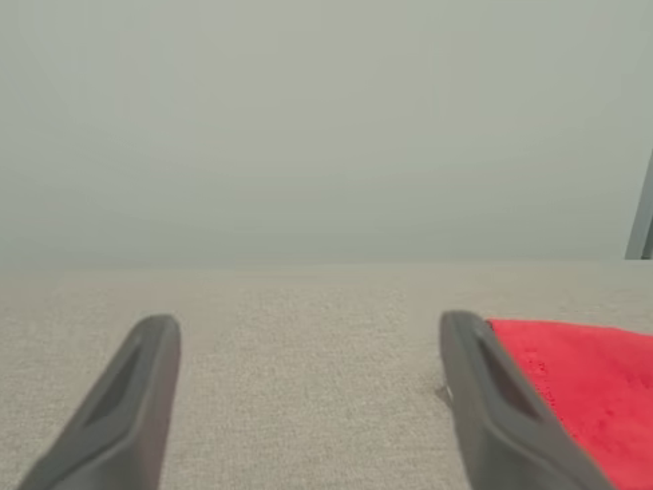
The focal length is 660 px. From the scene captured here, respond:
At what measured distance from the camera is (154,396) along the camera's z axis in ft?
0.278

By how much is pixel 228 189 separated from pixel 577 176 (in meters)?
0.470

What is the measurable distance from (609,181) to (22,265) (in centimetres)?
78.8

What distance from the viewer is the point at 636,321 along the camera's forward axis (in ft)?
1.504

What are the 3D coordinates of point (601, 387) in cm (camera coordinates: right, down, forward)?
(12.9, 6.7, 30.5)

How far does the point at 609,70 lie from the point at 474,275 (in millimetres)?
464

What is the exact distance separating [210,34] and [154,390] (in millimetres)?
733

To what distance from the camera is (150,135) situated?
0.793 m

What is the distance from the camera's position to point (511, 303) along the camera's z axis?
48.2cm

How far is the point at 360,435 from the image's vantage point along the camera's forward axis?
1.059ft

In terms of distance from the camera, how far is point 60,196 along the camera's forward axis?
804 millimetres

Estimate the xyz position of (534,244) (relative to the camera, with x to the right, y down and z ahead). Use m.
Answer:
(0.293, 0.000, 0.928)

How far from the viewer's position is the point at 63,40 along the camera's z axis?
2.429 feet

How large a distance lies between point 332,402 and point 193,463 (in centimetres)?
8.3

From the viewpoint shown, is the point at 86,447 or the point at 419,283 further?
the point at 419,283

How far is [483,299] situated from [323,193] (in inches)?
15.84

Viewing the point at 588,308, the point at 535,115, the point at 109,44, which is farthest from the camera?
the point at 535,115

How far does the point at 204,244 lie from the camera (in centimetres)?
85.5

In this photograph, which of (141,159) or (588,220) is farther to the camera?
(588,220)

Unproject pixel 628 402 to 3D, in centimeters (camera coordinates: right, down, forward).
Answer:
(13.9, 7.3, 29.7)

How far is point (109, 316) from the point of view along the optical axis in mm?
441

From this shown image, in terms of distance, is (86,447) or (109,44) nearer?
(86,447)

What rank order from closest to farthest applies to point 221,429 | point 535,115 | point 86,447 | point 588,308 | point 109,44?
point 86,447 < point 221,429 < point 588,308 < point 109,44 < point 535,115
